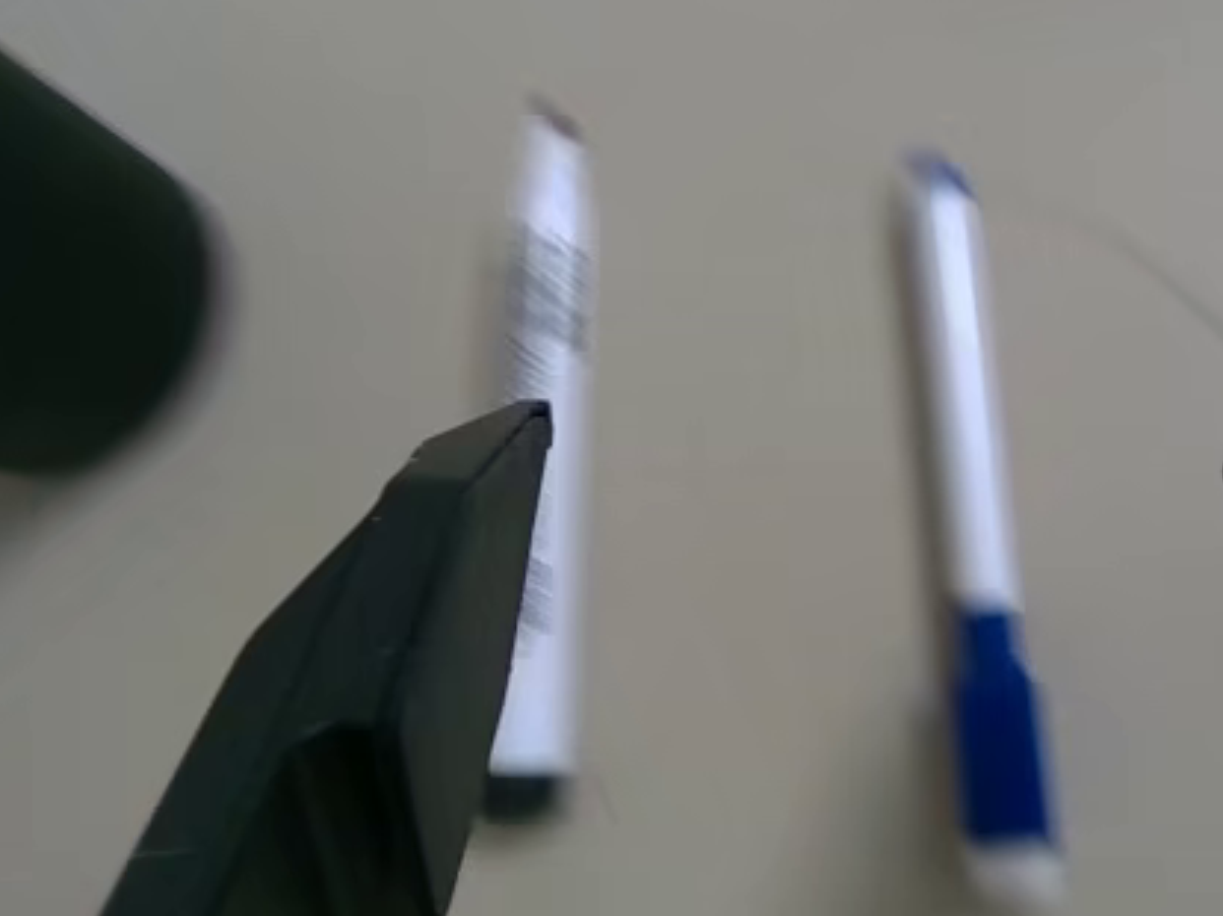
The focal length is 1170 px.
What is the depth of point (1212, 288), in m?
0.189
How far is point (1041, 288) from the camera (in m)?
0.193
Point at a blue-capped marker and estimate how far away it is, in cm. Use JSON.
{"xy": [1008, 819], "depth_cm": 17.3}
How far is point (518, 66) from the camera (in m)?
0.215
